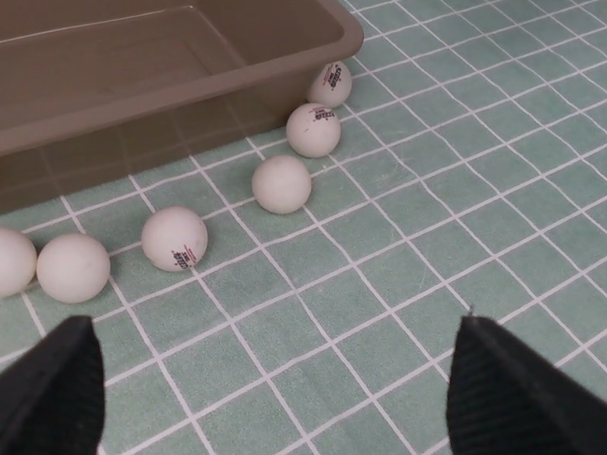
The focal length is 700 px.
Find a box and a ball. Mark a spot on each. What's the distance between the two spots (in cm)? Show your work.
Box: pixel (91, 37), depth ≈ 59.0 cm
Ball: pixel (174, 232), depth ≈ 42.2 cm
Offset in the image plane ≈ 17.8 cm
Depth offset = 59.0 - 42.2 = 16.8 cm
Total distance = √(offset in the image plane² + depth offset²) = √(17.8² + 16.8²) = 24.5 cm
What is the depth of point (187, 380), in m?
0.392
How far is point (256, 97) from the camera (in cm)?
48.2
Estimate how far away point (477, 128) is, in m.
0.589
